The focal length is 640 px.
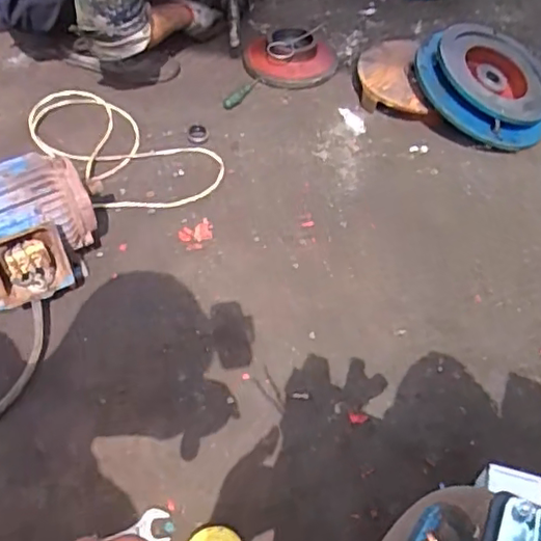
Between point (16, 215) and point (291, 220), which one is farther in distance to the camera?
point (291, 220)

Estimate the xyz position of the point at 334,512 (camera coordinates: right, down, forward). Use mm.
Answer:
(79, 299, 806)

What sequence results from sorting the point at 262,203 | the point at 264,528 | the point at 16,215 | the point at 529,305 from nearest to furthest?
1. the point at 264,528
2. the point at 16,215
3. the point at 529,305
4. the point at 262,203

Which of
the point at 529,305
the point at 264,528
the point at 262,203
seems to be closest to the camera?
the point at 264,528

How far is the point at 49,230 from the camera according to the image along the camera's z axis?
904mm

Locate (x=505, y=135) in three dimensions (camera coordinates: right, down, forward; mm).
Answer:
(462, -267, 1249)

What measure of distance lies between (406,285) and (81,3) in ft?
2.38

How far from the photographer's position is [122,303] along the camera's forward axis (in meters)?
0.99

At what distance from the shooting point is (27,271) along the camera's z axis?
90.8cm

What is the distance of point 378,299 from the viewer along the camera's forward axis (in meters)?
1.01

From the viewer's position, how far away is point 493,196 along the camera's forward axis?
1204 millimetres

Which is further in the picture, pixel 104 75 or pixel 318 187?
pixel 104 75

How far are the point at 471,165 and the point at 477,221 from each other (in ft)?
0.54

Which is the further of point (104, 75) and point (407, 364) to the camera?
point (104, 75)

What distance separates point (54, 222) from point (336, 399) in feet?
1.58

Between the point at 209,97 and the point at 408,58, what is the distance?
0.44 metres

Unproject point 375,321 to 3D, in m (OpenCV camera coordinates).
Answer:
(0.161, 0.077, 0.986)

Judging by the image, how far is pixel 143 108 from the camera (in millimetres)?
1308

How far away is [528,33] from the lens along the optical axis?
1618mm

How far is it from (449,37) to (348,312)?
2.219ft

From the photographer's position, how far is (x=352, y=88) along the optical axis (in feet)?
4.43

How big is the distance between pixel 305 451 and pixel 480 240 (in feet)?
1.65

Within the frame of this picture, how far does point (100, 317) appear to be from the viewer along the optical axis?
969 mm
